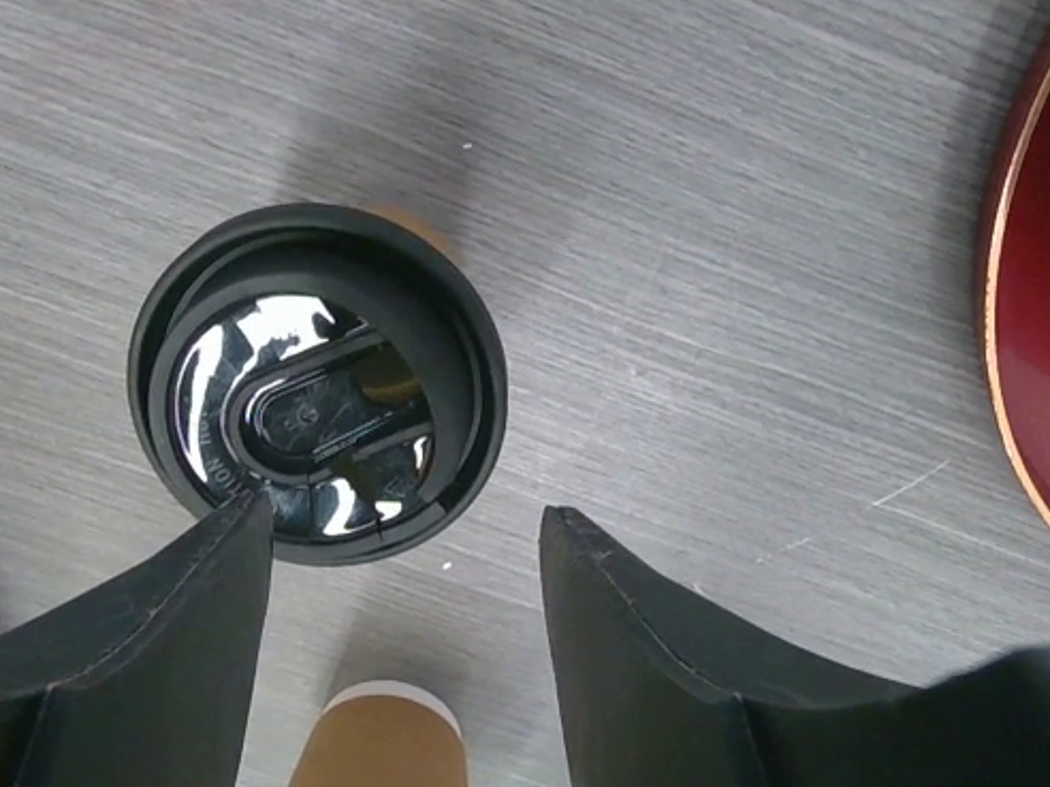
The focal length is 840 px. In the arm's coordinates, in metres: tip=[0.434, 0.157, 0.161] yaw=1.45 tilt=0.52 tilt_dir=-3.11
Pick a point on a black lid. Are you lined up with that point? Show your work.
Black lid: pixel (316, 359)
Where the gripper would land: (419, 445)
Offset right in the image ≈ -0.022 m
Offset up in the image ≈ 0.020 m
Image right, in the arm's axes = (cos(yaw), sin(yaw)) = (cos(1.45), sin(1.45)) = (0.121, 0.993)
Image up, in the arm's axes = (-sin(yaw), cos(yaw)) = (-0.993, 0.121)
Move = offset right × image right + offset up × image up = -0.022 × (0.121, 0.993) + 0.020 × (-0.993, 0.121) = (-0.023, -0.019) m
Goal = tip + move = (0.434, 0.157) + (-0.023, -0.019) = (0.411, 0.138) m
Distance to move = √((-0.023)² + (-0.019)²) = 0.030 m
Lined up (within 0.02 m)? 0.030 ≥ 0.02, so no
